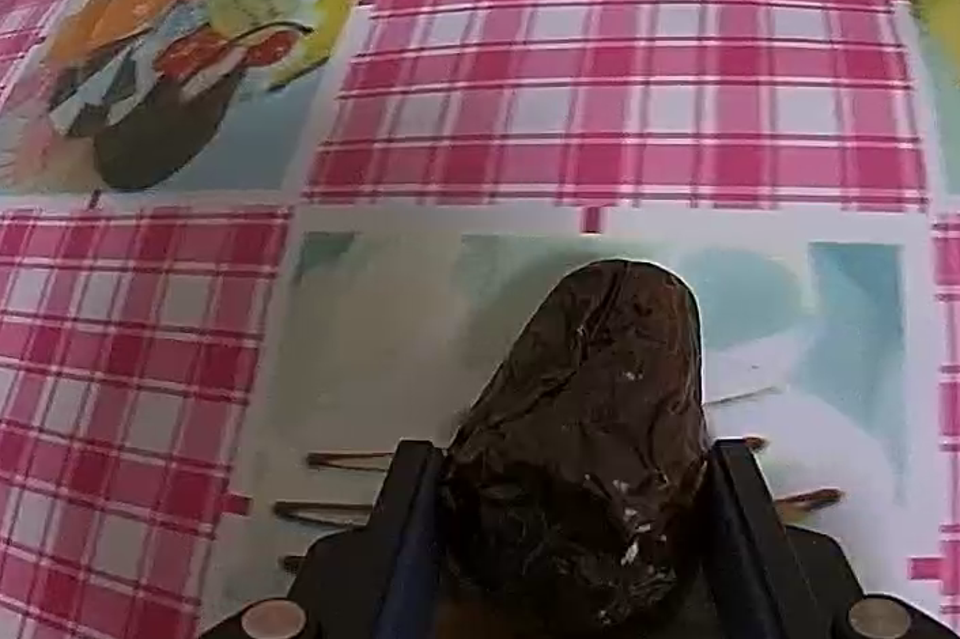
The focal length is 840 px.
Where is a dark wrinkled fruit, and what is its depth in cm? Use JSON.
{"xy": [589, 453], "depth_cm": 10.3}
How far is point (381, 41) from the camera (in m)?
0.188
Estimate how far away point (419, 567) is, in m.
0.093
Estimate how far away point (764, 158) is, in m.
0.152
